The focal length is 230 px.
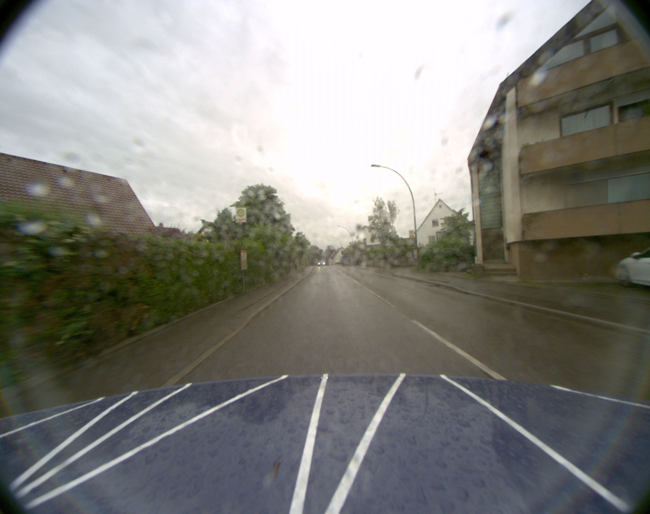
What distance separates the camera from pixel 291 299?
379 inches

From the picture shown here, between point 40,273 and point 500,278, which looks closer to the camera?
point 40,273

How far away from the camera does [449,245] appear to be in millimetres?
17142

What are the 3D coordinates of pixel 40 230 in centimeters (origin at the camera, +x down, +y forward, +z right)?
(-39, 306, -384)

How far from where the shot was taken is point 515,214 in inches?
396

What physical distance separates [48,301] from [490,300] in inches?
418

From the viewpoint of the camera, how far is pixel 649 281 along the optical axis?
6.13 metres

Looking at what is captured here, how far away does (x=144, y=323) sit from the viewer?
4448 mm

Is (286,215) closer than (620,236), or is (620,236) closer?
(620,236)

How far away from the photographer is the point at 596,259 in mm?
8876

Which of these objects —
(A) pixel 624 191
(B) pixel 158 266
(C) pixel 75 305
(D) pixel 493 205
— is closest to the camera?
(C) pixel 75 305

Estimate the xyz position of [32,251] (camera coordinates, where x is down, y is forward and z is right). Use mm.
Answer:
(-105, 2880, -3702)

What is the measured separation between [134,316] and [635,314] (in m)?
10.7

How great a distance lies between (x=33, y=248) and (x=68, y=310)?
144 cm

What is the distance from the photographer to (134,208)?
16.7 metres

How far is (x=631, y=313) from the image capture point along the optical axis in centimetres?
528

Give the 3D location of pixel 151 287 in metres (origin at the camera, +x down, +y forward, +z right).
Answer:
(0.57, 4.64, -3.55)

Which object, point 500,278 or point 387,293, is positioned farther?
point 500,278

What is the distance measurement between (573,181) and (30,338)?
15486 mm

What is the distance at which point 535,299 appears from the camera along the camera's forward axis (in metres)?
7.42

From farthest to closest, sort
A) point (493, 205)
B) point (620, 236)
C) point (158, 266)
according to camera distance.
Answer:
point (493, 205), point (620, 236), point (158, 266)

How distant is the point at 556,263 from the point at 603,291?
6.92ft

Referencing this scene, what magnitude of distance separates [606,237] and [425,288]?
636 cm
